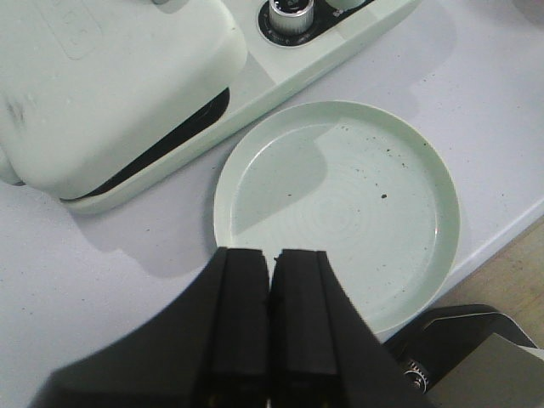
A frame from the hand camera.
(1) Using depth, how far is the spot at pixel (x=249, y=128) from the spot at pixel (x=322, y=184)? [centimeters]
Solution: 7.9cm
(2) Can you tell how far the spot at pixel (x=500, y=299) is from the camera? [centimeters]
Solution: 106.0cm
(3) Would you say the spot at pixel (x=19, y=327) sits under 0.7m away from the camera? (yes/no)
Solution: Yes
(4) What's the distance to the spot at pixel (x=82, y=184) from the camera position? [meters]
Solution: 0.262m
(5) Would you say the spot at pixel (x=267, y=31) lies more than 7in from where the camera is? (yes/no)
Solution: Yes
